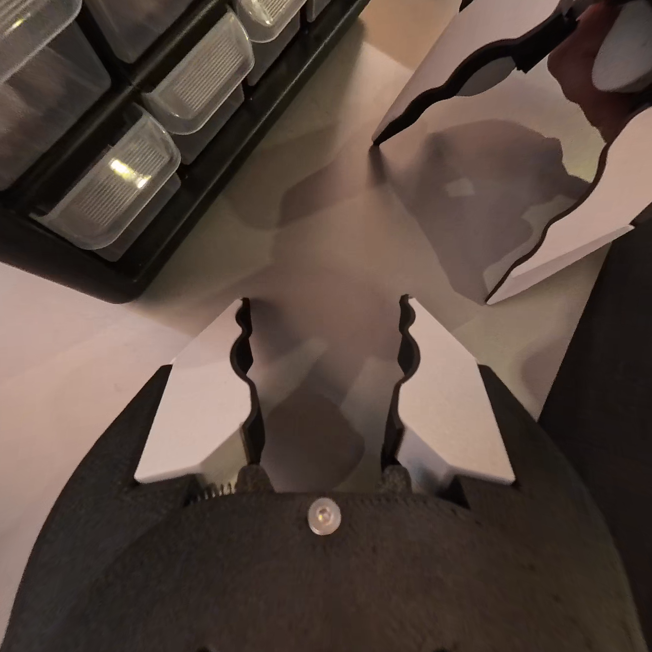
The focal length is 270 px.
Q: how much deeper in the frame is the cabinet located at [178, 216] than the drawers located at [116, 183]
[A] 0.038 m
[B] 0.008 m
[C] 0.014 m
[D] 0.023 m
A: [A]
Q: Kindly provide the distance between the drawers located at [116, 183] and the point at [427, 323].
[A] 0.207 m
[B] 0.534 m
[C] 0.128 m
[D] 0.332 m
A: [C]
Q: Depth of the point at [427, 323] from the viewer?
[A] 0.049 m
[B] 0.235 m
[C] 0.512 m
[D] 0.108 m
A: [D]
